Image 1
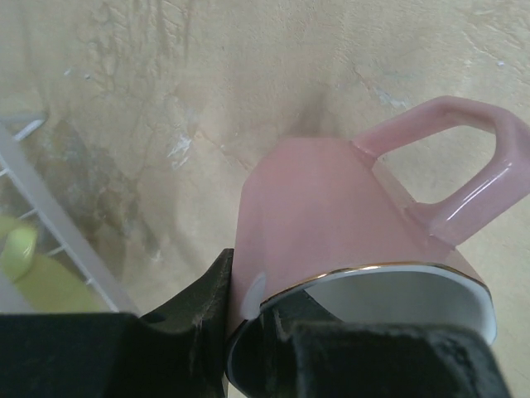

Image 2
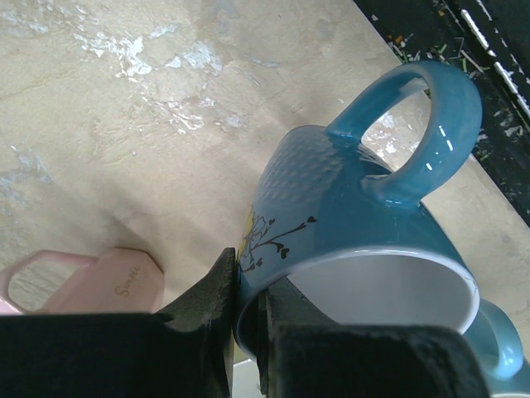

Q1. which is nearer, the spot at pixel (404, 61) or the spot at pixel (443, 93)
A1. spot at pixel (443, 93)

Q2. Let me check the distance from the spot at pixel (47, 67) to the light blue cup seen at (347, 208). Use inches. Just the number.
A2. 9

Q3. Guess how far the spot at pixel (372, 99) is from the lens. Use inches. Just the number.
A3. 5

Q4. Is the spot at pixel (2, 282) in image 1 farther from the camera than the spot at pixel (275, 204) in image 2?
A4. yes

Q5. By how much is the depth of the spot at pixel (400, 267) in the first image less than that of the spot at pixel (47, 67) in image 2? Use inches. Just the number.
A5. 5

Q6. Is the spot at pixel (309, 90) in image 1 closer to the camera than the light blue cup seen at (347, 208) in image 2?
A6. no

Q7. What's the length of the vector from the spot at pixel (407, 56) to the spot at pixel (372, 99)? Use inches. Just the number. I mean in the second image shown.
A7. 4

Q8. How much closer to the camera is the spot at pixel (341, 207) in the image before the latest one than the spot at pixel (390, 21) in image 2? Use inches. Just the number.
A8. 4

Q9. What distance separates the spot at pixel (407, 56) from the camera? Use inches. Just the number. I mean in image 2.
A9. 8

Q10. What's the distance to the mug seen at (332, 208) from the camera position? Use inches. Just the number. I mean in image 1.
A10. 4

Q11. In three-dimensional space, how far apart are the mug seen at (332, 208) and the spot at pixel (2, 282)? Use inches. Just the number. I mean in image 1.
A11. 6

